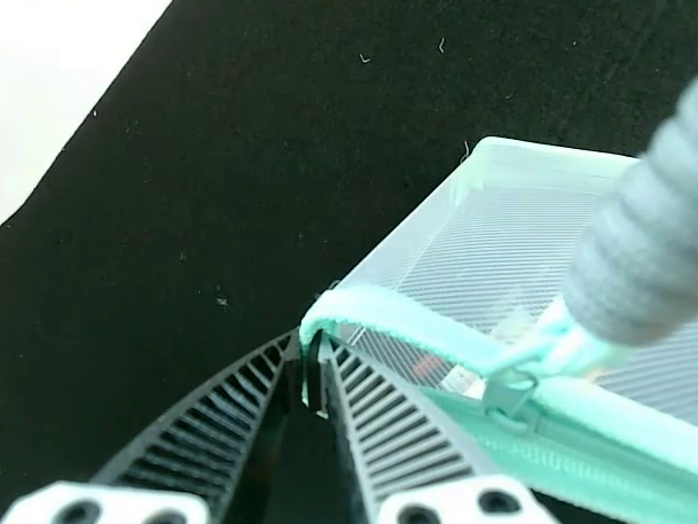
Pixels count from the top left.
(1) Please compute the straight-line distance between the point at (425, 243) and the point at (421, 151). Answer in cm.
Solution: 5.9
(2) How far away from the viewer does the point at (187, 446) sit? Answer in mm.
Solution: 92
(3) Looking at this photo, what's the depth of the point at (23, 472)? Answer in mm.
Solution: 360
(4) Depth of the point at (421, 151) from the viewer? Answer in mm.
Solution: 292
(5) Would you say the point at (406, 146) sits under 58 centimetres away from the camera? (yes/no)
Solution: Yes
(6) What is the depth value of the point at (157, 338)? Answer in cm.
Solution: 33.7
